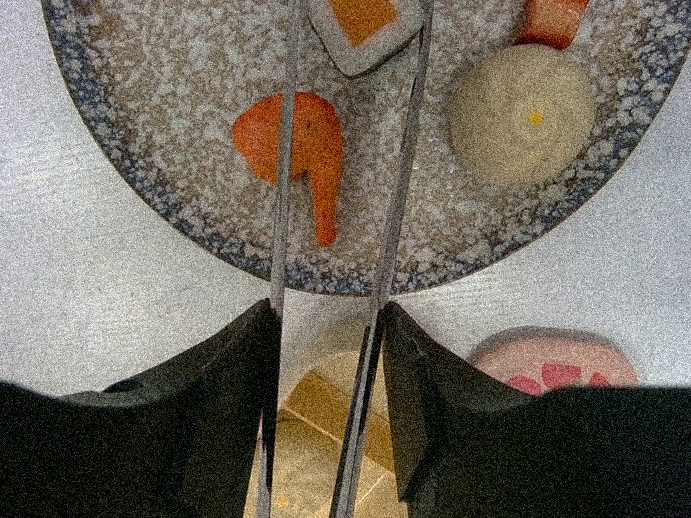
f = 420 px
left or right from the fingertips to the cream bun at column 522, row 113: right
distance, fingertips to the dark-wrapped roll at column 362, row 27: 11.8 centimeters
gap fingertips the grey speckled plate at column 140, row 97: 14.0 centimeters
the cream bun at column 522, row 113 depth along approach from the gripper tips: 6.8 centimeters
